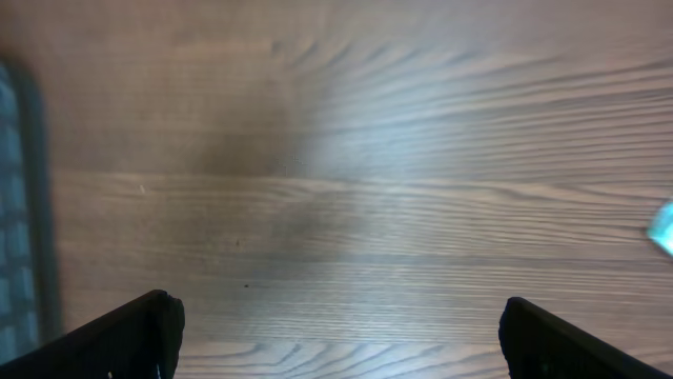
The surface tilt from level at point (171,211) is 0 degrees.
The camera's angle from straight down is 6 degrees.
